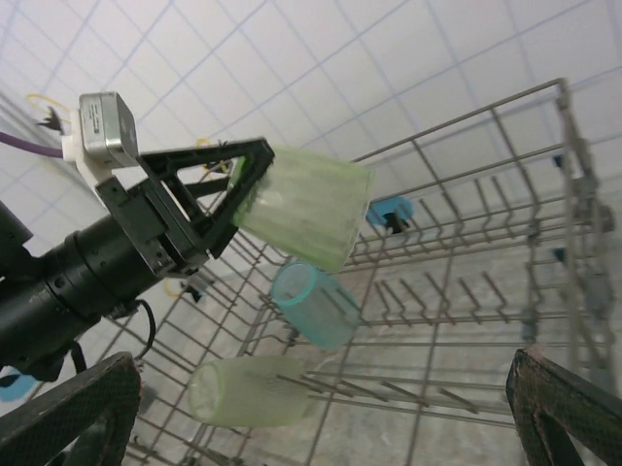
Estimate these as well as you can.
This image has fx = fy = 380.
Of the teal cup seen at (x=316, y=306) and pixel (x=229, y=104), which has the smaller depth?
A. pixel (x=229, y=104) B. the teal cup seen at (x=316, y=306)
B.
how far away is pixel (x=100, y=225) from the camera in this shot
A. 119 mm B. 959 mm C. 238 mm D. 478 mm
C.
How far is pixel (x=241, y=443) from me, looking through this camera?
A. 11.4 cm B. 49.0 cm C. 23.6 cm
B.
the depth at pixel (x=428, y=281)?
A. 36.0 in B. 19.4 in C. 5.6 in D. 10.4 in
B.
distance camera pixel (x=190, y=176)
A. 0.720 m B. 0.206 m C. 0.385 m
A.
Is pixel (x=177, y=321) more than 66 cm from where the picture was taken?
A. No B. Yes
B.
